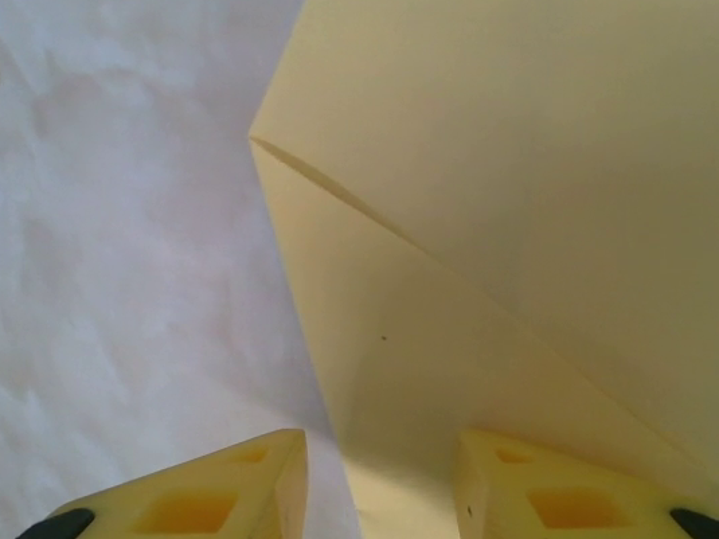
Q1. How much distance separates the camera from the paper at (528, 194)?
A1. 7.7 centimetres

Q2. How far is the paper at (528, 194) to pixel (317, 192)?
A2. 3.6 centimetres

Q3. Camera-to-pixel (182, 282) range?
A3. 11.6 centimetres

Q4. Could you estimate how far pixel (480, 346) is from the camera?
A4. 8.5 centimetres

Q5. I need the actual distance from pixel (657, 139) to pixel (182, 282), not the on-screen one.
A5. 9.4 centimetres

